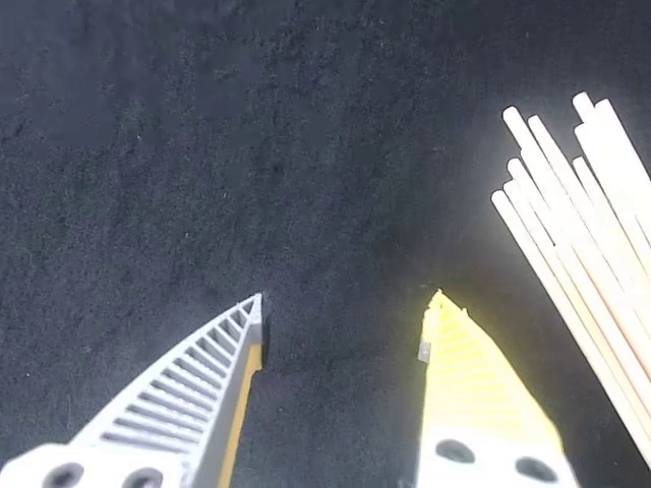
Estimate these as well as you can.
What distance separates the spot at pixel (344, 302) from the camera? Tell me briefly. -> Roughly 0.219 m from the viewpoint.
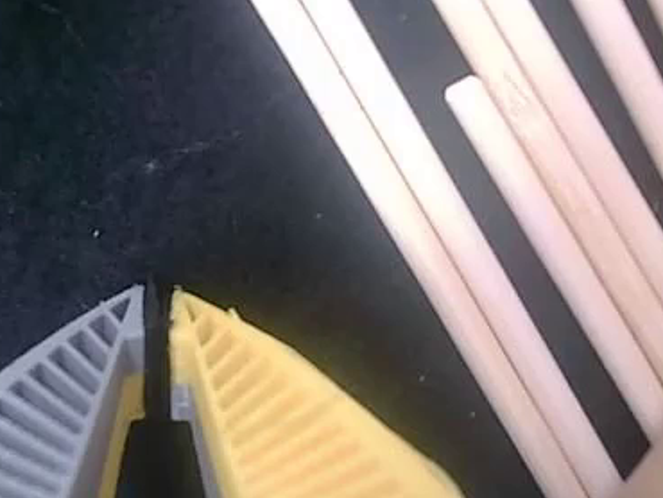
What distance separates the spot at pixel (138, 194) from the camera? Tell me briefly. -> Roughly 0.122 m from the viewpoint.
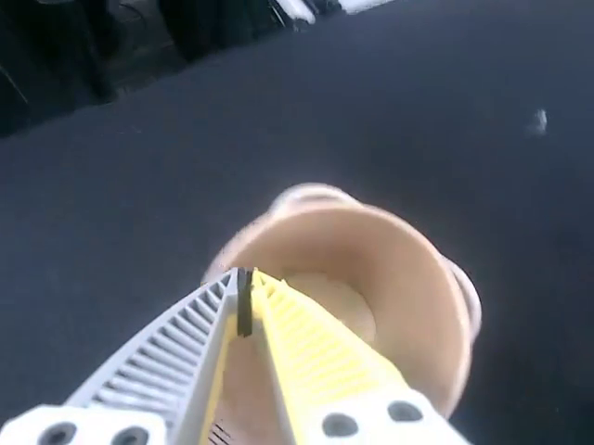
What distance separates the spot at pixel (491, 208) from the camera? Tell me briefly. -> Roughly 0.316 m from the viewpoint.
